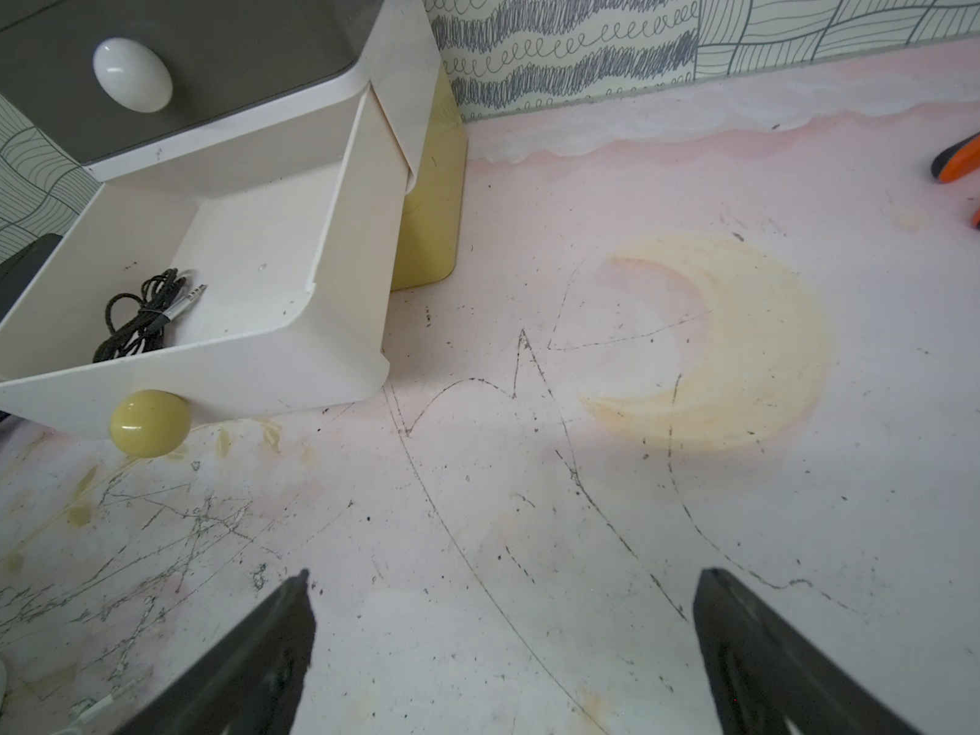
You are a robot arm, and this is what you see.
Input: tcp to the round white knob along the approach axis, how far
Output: It's 0.166 m.
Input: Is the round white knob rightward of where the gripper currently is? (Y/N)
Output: N
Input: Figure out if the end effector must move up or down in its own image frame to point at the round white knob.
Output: Up.
